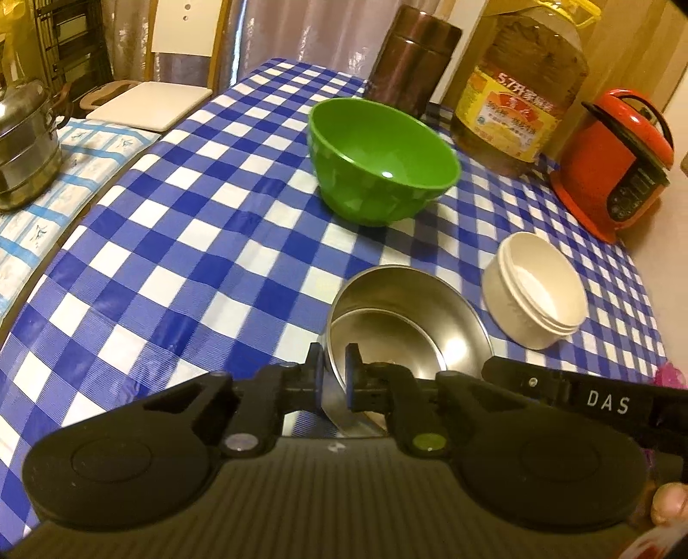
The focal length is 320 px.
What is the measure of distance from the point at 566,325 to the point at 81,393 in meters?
0.373

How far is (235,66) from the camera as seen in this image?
4.234 ft

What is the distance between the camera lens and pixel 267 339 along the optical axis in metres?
0.209

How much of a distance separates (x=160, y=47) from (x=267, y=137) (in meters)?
1.205

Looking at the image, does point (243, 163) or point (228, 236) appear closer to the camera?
point (228, 236)

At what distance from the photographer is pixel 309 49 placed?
119.6 centimetres

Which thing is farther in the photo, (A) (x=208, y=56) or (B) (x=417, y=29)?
(A) (x=208, y=56)

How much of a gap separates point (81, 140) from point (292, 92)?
717mm

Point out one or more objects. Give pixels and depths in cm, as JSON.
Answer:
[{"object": "white chair", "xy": [171, 64], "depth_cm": 126.4}]

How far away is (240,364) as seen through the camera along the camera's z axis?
0.632ft

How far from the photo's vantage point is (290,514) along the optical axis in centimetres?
4.1

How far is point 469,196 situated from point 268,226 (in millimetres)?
276

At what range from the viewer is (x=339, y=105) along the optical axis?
29.5 centimetres

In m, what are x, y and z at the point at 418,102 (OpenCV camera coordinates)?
(0.137, -0.284, 0.470)

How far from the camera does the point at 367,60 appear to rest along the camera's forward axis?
1197 millimetres

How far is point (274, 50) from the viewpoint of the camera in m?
1.217

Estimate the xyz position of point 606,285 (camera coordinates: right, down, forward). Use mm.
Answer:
(438, 21, 381)
